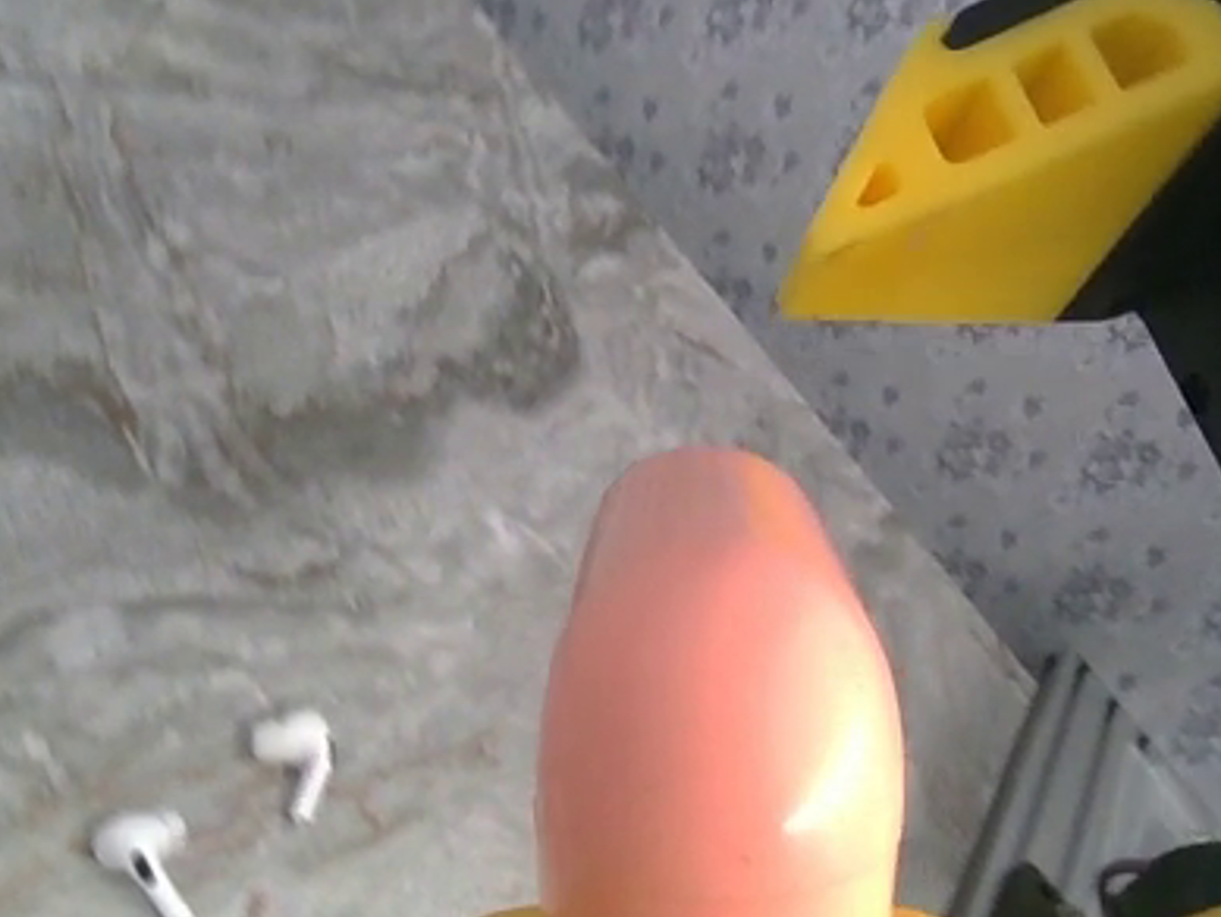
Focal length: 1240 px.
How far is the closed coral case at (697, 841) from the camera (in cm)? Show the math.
Real size ≈ 2.0 cm
Edge pixels: (538, 841), (899, 841)
Size in pixels = 899 − 538 = 361 px
Distance from the camera = focal length × real size ÷ size in pixels = 1240 × 2.0 ÷ 361 = 6.9 cm
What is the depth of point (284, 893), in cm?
33.9
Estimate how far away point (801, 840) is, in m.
0.063
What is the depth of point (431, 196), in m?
0.573
